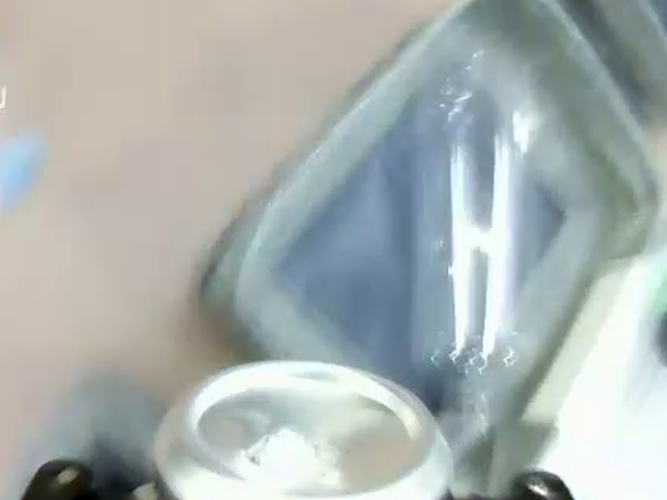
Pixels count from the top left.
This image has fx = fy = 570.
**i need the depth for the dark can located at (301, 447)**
11 centimetres

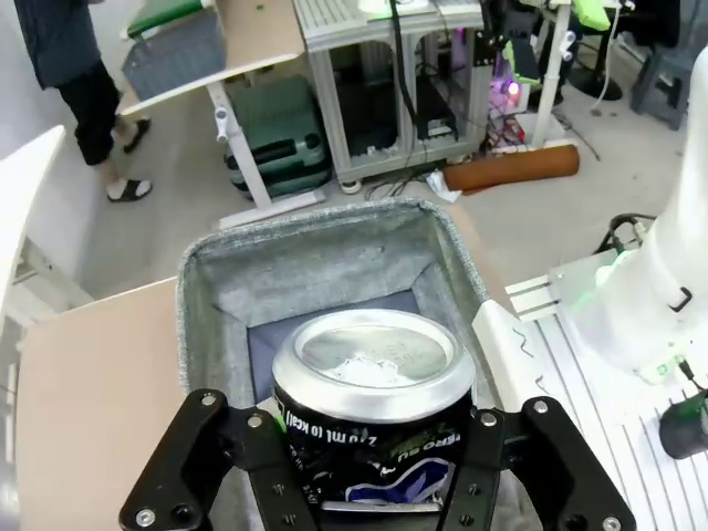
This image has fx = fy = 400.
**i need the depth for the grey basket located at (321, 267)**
32 centimetres

